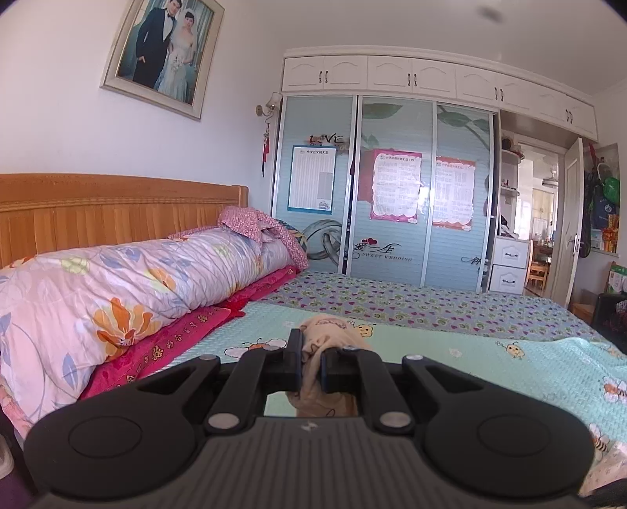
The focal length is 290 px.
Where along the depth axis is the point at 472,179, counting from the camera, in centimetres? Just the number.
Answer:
216.1
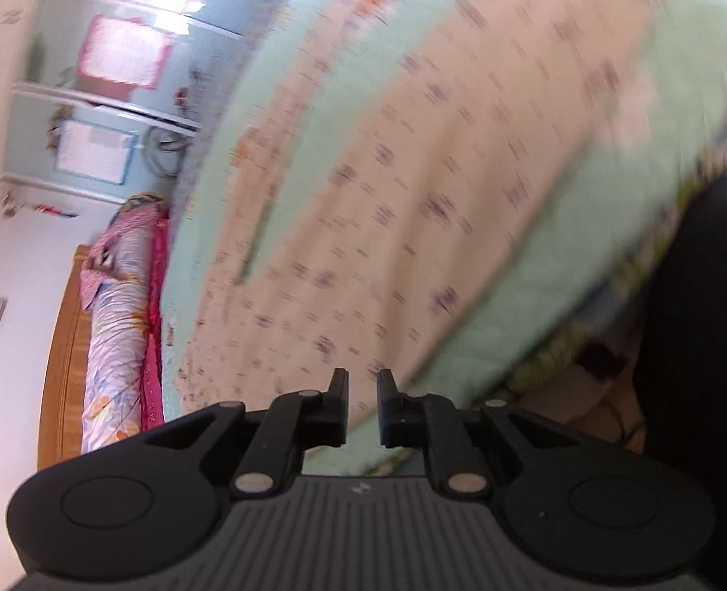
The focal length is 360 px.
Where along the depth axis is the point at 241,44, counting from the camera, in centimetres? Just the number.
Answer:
111.2
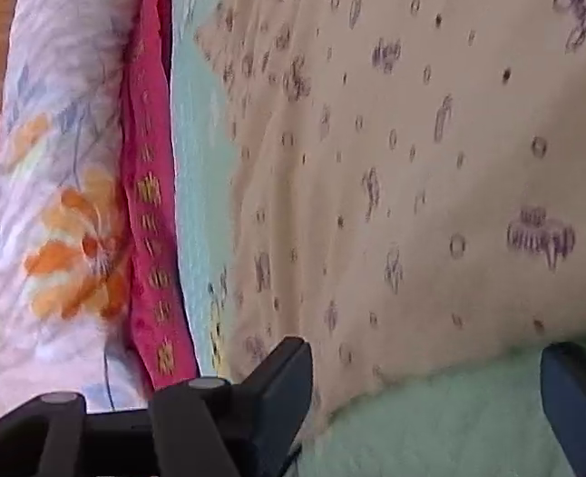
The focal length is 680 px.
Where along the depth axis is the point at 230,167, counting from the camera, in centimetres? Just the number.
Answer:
49.3
